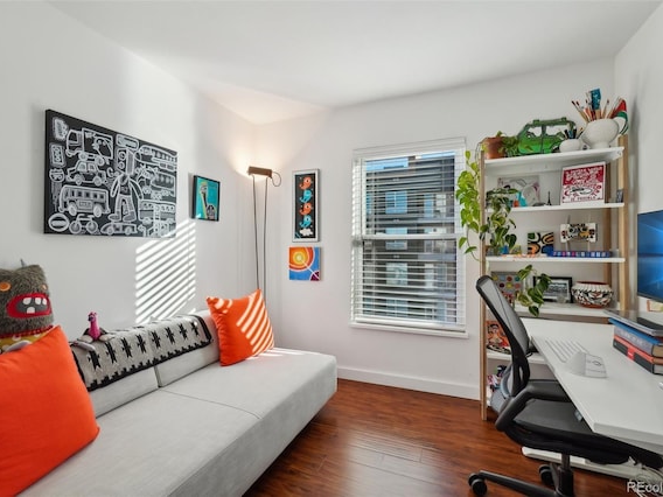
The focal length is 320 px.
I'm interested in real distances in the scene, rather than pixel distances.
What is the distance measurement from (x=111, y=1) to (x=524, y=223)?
2935mm

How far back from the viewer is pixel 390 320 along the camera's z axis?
2860mm

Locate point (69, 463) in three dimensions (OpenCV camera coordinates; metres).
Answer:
(-0.94, 0.77, 1.12)

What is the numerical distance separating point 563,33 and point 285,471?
9.89 ft

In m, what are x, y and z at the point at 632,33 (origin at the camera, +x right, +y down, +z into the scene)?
(1.83, -1.31, 1.94)

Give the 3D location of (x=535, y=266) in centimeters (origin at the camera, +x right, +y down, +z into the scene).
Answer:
(151, 13, 237)

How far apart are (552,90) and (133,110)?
2954 millimetres

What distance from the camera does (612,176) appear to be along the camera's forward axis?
2179mm

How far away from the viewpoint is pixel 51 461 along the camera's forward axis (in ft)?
3.53

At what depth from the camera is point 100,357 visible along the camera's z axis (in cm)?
156

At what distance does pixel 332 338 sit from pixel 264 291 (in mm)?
857

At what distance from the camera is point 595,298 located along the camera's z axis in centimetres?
206

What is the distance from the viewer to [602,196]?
201 cm

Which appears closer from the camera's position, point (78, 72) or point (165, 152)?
point (78, 72)

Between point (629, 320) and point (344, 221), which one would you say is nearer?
point (629, 320)

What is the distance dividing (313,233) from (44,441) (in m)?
2.27

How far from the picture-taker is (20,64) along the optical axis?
1537 mm

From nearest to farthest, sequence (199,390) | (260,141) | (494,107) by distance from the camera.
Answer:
(199,390) → (494,107) → (260,141)

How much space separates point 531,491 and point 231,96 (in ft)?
10.7

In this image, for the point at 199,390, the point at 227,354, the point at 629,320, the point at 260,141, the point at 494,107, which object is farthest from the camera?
the point at 260,141

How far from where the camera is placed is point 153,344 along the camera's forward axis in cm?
183

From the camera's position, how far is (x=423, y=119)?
269 cm
